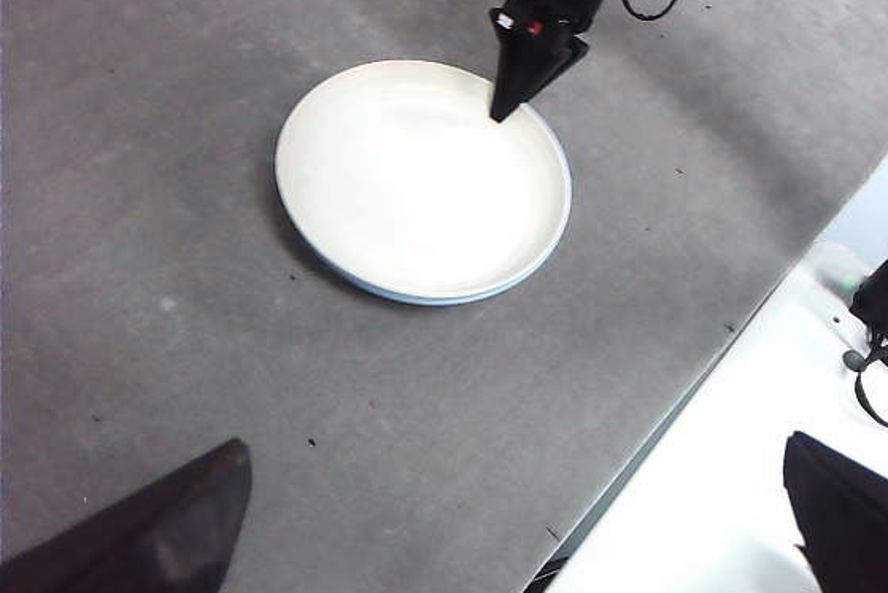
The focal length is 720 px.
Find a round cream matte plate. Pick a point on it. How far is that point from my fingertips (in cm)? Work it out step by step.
Where the fingertips would meet: pixel (526, 455), depth ≈ 12.3 cm
Round cream matte plate: pixel (432, 202), depth ≈ 55.0 cm
Ahead = object depth − fingertip depth = 55.0 − 12.3 = 42.7 cm
Right of the fingertips ≈ -6.8 cm
Down from the fingertips ≈ -9.0 cm
Distance = √(ahead² + right² + down²) = √(42.7² + (-6.8)² + (-9.0)²) = 44.2 cm
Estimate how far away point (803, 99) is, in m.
0.746
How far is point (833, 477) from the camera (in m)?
0.103
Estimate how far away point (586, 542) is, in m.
0.453
